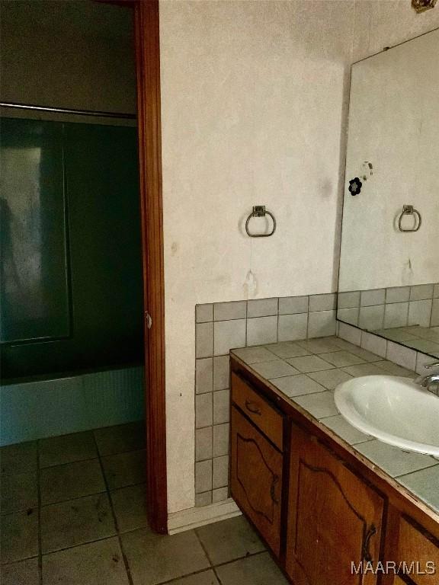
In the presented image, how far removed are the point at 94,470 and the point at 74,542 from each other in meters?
0.51

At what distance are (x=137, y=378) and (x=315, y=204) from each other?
166cm

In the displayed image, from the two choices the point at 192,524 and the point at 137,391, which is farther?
the point at 137,391

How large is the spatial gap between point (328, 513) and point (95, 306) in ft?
7.04

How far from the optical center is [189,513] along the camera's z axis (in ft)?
6.19

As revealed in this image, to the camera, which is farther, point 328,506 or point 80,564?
point 80,564

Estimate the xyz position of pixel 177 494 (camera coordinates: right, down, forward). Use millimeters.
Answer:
(-187, 892, 1858)

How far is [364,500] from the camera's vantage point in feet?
3.46

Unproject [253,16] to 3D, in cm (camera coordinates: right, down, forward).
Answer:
(13, -105, 160)

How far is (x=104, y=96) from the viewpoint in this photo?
9.01ft

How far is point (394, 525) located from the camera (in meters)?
0.96

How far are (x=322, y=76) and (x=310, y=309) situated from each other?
3.25 ft

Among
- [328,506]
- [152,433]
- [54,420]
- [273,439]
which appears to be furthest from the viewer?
[54,420]

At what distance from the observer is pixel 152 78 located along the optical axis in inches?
59.1

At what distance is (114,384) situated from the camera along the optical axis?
2.75 metres

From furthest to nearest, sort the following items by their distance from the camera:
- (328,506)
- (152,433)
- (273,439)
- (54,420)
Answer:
(54,420), (152,433), (273,439), (328,506)

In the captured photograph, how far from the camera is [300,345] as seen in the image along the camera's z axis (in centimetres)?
185

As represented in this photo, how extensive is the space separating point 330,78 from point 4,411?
247cm

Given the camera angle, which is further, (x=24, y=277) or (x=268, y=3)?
(x=24, y=277)

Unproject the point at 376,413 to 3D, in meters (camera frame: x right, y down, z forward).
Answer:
(0.52, 0.40, 1.40)

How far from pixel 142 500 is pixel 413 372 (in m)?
1.41

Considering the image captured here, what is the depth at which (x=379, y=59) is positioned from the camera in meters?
1.67

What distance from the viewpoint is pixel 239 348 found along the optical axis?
181 cm
